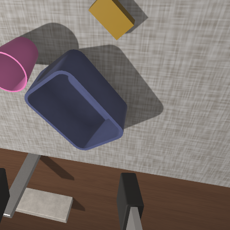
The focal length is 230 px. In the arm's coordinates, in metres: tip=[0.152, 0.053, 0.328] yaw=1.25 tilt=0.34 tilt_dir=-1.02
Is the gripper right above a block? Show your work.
Block: at (112, 16)
Where the gripper would land: (122, 13)
Gap right in the picture ≈ -0.013 m
Gap up in the picture ≈ -0.008 m
Picture right, in the arm's axes = (cos(yaw), sin(yaw)) = (cos(1.25), sin(1.25)) = (0.315, 0.949)
Picture up, in the arm's axes = (-sin(yaw), cos(yaw)) = (-0.949, 0.315)
Move = gap right × picture right + gap up × picture up = -0.013 × (0.315, 0.949) + (-0.008) × (-0.949, 0.315) = (0.003, -0.015) m
Target = tip + move = (0.152, 0.053) + (0.003, -0.015) = (0.155, 0.038) m
Distance to move = √(0.003² + (-0.015)²) = 0.015 m
Lined up (within 0.02 m)? 0.015 < 0.02, so yes
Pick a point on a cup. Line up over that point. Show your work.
Cup: at (9, 68)
Where the gripper would land: (122, 13)
Gap right in the picture ≈ -0.212 m
Gap up in the picture ≈ -0.129 m
Picture right, in the arm's axes = (cos(yaw), sin(yaw)) = (cos(1.25), sin(1.25)) = (0.315, 0.949)
Picture up, in the arm's axes = (-sin(yaw), cos(yaw)) = (-0.949, 0.315)
Move = gap right × picture right + gap up × picture up = -0.212 × (0.315, 0.949) + (-0.129) × (-0.949, 0.315) = (0.056, -0.242) m
Target = tip + move = (0.152, 0.053) + (0.056, -0.242) = (0.208, -0.189) m
Distance to move = √(0.056² + (-0.242)²) = 0.248 m
Already lined up (within 0.02 m)? 0.248 ≥ 0.02, so no
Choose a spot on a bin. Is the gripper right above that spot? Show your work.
Bin: at (75, 104)
Where the gripper would land: (122, 13)
Gap right in the picture ≈ -0.079 m
Gap up in the picture ≈ -0.226 m
Picture right, in the arm's axes = (cos(yaw), sin(yaw)) = (cos(1.25), sin(1.25)) = (0.315, 0.949)
Picture up, in the arm's axes = (-sin(yaw), cos(yaw)) = (-0.949, 0.315)
Move = gap right × picture right + gap up × picture up = -0.079 × (0.315, 0.949) + (-0.226) × (-0.949, 0.315) = (0.190, -0.146) m
Target = tip + move = (0.152, 0.053) + (0.190, -0.146) = (0.342, -0.093) m
Distance to move = √(0.190² + (-0.146)²) = 0.240 m
Lined up (within 0.02 m)? 0.240 ≥ 0.02, so no
